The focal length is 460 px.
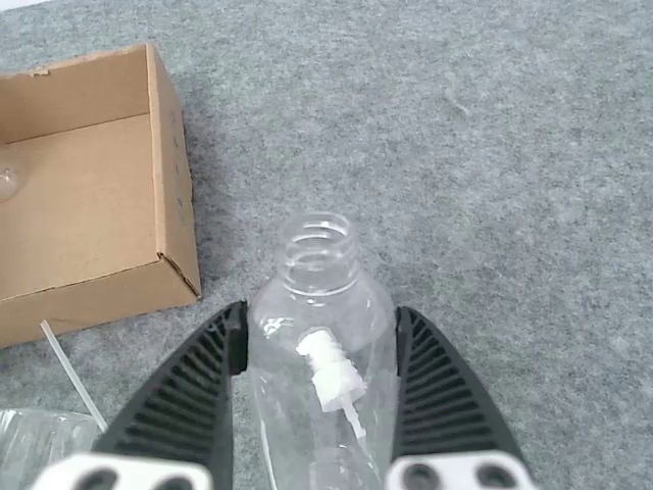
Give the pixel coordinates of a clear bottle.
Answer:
(321,348)

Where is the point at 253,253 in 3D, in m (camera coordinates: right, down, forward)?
(-0.053, 0.005, 0.294)

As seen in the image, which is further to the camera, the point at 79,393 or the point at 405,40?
the point at 405,40

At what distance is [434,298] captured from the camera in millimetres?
277

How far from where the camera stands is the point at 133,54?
30.2 centimetres

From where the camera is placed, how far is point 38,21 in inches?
17.07

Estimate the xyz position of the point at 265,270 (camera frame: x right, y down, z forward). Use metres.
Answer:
(-0.044, 0.015, 0.287)

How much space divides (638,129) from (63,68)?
411 mm

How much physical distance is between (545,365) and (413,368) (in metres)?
0.179

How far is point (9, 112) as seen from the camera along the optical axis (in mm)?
317

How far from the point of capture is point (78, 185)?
12.67 inches

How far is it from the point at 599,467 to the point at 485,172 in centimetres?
19.4

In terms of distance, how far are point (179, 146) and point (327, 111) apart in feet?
0.385

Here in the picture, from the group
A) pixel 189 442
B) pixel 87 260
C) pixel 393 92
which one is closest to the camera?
pixel 189 442

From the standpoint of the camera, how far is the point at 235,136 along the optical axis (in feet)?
1.148

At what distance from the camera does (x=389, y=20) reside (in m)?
0.426

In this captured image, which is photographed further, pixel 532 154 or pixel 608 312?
pixel 532 154

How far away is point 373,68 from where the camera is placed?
0.391 meters
